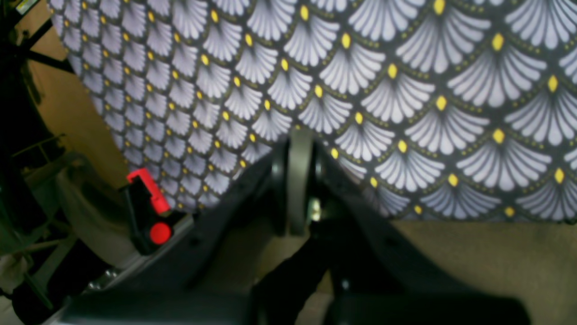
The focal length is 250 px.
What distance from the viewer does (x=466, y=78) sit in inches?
4.05

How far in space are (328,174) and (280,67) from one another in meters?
0.081

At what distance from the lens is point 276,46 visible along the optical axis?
0.457ft

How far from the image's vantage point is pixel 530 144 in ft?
0.332

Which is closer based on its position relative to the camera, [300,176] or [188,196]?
[300,176]

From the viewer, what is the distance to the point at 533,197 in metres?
0.107

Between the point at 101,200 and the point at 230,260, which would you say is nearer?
the point at 230,260

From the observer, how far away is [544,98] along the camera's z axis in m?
0.094

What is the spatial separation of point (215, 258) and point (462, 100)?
11.6 cm

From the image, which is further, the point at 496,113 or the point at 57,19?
the point at 57,19

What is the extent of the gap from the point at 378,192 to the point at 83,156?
1342 millimetres

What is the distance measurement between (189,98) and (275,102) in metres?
0.079

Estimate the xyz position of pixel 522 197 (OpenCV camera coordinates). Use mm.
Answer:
(104, 15, 109)

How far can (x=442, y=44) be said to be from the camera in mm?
102

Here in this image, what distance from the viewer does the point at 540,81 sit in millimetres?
93

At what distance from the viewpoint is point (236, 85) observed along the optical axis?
0.164 m

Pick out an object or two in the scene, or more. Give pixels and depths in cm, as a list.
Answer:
- cloth (405, 90): 11.6 cm

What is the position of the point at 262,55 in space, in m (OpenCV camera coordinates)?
(-0.019, -0.065, 0.146)
